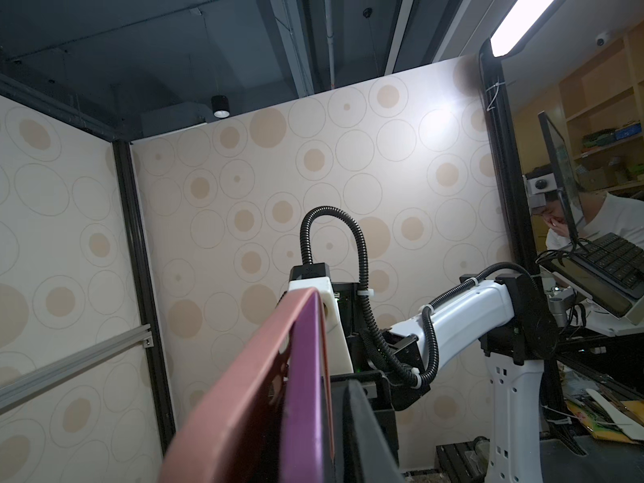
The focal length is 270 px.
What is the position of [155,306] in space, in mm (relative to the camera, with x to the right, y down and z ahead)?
(-483, 177, 782)

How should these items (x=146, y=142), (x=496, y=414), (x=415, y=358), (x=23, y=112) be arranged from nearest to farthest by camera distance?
(x=415, y=358), (x=496, y=414), (x=23, y=112), (x=146, y=142)

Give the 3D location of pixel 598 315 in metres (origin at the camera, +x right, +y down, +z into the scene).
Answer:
(1.059, 0.267, 1.039)

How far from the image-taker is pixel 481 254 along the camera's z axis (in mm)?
702

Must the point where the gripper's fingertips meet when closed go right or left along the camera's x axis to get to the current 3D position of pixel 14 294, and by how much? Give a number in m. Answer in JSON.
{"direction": "left", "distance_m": 0.562}

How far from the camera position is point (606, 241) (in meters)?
0.740

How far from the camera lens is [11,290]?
48.9 centimetres

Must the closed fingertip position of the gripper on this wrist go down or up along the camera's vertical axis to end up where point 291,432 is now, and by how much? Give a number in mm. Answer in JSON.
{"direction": "up", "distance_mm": 16}

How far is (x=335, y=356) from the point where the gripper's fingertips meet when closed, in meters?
0.116

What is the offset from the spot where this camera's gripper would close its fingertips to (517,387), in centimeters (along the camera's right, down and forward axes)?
(27.1, 13.8, 28.1)

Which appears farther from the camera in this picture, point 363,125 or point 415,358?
point 363,125

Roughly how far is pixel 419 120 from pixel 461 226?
0.925 ft

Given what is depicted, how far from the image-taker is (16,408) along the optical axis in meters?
0.467

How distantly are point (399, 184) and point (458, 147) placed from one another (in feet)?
0.570

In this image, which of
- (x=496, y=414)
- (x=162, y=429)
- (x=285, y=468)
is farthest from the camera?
(x=162, y=429)

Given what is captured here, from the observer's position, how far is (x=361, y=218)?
2.401 feet

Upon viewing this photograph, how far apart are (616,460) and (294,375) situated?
2.959 ft

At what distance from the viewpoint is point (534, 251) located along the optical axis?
2.154ft

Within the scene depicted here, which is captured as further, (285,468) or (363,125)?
(363,125)

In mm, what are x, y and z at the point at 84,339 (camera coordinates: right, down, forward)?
(-530, 204, 601)

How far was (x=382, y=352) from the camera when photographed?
0.278 metres

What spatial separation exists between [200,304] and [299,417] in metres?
0.811

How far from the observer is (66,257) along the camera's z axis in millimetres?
594

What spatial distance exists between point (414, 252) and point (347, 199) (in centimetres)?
22.3

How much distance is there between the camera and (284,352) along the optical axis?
2.81 inches

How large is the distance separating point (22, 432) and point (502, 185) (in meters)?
1.100

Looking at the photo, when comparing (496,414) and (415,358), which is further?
(496,414)
